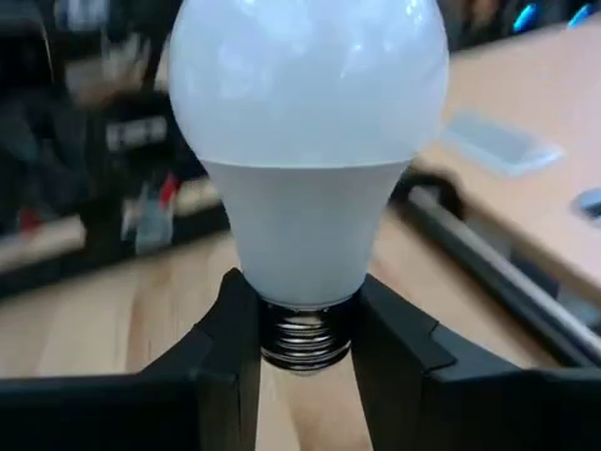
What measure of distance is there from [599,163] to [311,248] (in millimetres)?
545

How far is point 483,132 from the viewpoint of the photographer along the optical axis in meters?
0.58

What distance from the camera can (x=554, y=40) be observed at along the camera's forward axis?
3.019 feet

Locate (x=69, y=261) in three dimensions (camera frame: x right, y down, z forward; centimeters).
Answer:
(-29.9, 4.6, 51.0)

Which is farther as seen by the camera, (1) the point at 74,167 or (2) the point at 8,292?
(2) the point at 8,292

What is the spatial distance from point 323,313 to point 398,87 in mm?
50

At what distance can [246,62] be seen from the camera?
0.06m

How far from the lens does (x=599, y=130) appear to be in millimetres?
556

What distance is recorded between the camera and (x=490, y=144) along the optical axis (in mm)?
561

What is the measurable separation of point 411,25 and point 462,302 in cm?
34.4

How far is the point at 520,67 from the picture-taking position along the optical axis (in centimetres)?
82.0

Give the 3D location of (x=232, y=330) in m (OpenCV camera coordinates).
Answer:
(-0.012, 0.019, 0.073)

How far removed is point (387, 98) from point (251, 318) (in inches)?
1.84

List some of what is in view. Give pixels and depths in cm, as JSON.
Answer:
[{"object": "lightbulb", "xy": [308, 139], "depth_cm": 6.7}]

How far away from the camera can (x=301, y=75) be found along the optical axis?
0.06 metres

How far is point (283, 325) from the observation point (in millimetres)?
92

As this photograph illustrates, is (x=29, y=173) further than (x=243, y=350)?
Yes

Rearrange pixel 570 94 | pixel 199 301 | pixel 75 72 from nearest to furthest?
1. pixel 75 72
2. pixel 199 301
3. pixel 570 94
